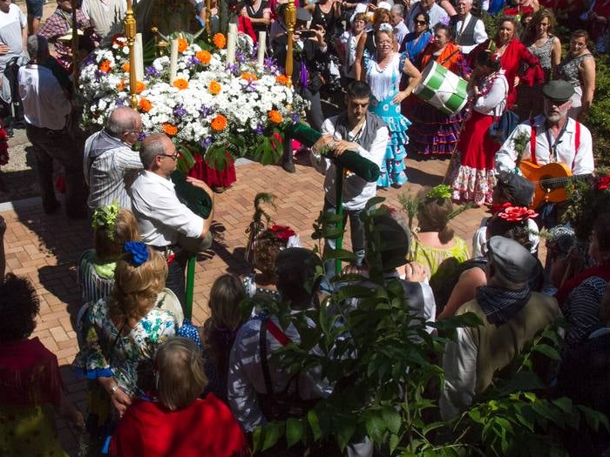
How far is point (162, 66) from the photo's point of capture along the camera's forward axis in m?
6.82

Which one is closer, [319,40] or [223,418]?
[223,418]

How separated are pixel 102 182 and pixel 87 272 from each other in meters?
1.27

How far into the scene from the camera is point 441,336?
289 centimetres

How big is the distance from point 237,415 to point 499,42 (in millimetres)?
6890

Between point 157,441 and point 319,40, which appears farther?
point 319,40

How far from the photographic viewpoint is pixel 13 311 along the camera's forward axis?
3.40 meters

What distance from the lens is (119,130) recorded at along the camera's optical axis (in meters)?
5.32

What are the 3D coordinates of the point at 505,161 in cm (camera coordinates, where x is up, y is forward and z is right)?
(59, 654, 172)

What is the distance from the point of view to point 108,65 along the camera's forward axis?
22.1ft

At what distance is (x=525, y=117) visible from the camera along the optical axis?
9439 mm

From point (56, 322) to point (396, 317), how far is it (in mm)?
3832

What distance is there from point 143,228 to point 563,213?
3.46 m

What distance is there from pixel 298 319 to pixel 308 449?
696 mm

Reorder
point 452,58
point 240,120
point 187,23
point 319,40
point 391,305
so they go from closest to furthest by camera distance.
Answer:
point 391,305, point 240,120, point 187,23, point 452,58, point 319,40

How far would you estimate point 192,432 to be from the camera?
3149 millimetres

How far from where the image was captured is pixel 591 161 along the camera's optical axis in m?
6.55

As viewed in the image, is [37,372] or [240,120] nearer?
[37,372]

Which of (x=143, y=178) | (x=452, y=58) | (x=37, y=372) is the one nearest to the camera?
(x=37, y=372)

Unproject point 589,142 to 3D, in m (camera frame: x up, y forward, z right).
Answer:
(0.75, 6.53, 2.42)

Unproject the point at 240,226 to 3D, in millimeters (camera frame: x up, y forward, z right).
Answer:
(23, 7615, -677)

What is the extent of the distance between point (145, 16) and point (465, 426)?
595cm

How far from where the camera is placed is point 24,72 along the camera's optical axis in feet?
23.7
